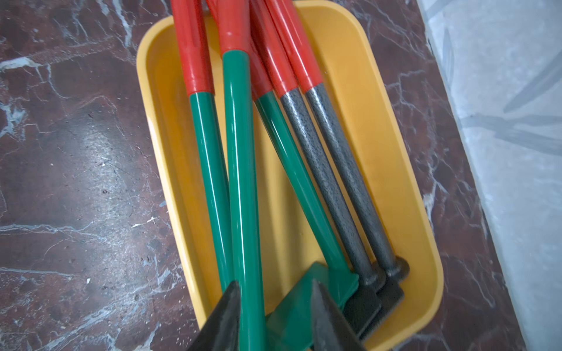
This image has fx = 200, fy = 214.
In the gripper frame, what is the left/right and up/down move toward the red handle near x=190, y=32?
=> left by 7.5cm and up by 11.6cm
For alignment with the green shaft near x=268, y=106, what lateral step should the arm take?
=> left by 0.8cm
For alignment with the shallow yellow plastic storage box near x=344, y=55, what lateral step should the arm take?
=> right by 8.9cm
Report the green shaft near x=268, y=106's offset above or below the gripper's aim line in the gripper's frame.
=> up by 5.9cm
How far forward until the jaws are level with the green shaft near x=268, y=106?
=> roughly 14.1cm
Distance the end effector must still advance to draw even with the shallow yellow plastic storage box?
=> roughly 23.6cm
